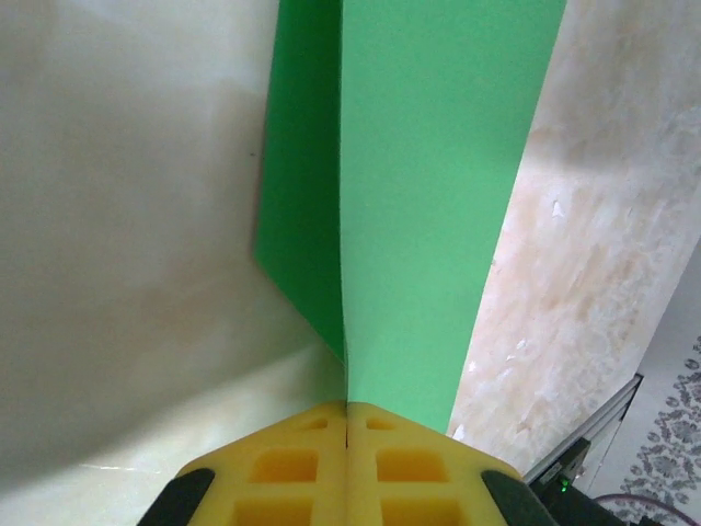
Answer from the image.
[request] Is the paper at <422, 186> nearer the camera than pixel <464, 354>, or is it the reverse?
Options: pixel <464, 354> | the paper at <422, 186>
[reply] the paper at <422, 186>
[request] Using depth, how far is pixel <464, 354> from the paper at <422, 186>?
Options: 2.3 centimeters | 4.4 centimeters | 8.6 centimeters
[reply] 8.6 centimeters
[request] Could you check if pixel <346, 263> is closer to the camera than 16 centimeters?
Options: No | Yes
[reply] Yes
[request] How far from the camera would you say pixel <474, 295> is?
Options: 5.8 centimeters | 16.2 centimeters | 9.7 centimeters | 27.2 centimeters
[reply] 16.2 centimeters
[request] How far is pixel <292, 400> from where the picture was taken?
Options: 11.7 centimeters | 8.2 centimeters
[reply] 11.7 centimeters
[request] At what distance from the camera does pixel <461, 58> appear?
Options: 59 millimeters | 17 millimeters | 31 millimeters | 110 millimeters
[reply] 110 millimeters
